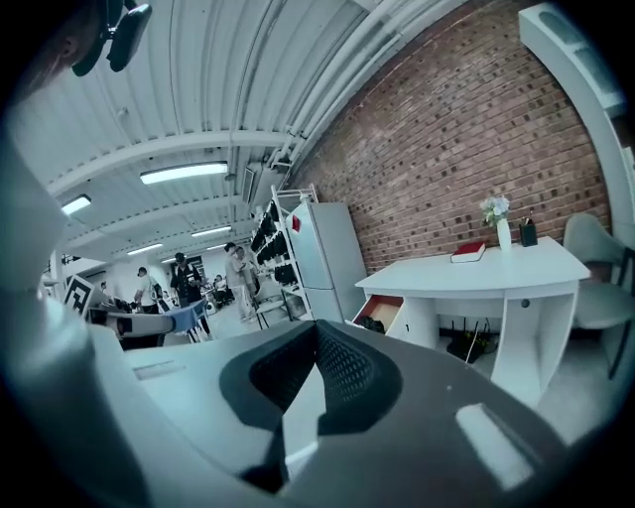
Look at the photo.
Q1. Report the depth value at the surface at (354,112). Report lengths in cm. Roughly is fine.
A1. 125

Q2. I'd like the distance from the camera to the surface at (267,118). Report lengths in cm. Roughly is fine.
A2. 157

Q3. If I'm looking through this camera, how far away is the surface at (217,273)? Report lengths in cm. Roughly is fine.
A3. 474

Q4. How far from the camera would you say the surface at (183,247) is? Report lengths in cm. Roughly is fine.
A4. 407

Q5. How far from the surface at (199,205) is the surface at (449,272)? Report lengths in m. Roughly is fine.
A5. 4.26

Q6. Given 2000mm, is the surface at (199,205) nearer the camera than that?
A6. No

